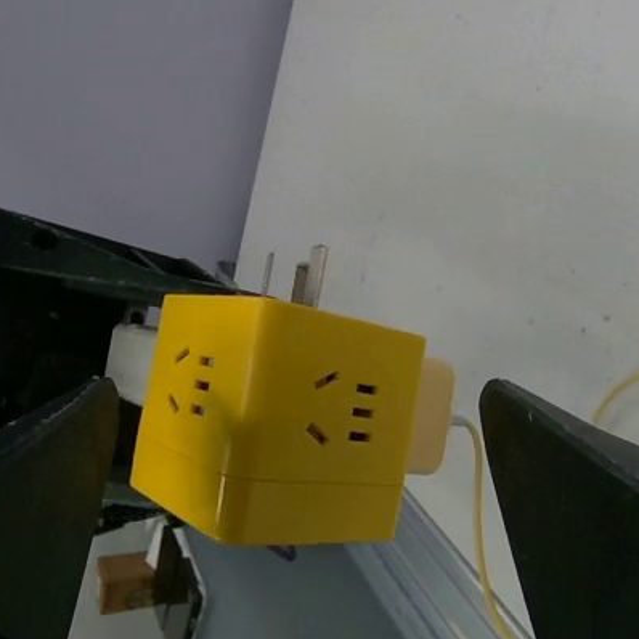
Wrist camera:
- What does the yellow cube measure across? (in centimetres)
- I'd say 7.4cm.
